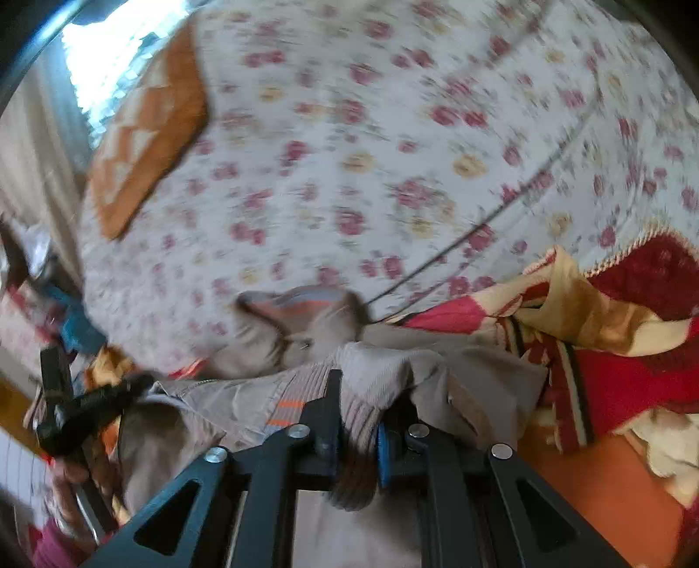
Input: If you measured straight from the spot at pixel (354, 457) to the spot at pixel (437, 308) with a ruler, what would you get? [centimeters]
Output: Around 19.8 centimeters, point to point.
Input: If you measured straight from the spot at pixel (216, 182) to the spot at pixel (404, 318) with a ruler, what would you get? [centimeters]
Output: Around 28.7 centimeters, point to point.
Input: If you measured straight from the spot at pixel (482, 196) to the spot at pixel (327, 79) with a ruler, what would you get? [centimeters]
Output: Around 20.5 centimeters, point to point.
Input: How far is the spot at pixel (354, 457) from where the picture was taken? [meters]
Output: The spot at pixel (354, 457) sits about 0.083 meters away.
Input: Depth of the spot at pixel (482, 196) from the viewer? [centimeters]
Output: Depth: 20.0 centimeters.
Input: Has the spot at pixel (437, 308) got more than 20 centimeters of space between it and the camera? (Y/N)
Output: Y
